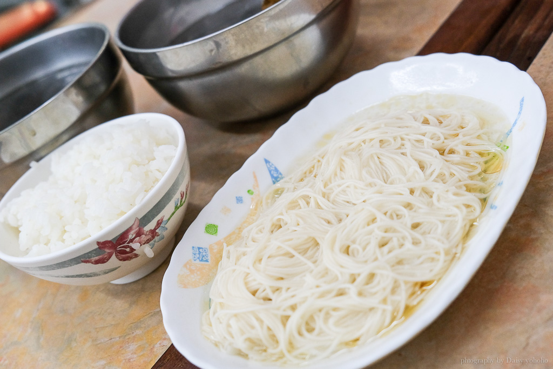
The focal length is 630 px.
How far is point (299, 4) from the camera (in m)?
0.369
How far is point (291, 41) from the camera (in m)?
0.381
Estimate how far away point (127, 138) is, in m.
0.359
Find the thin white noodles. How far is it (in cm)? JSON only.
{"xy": [352, 237], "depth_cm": 30.0}
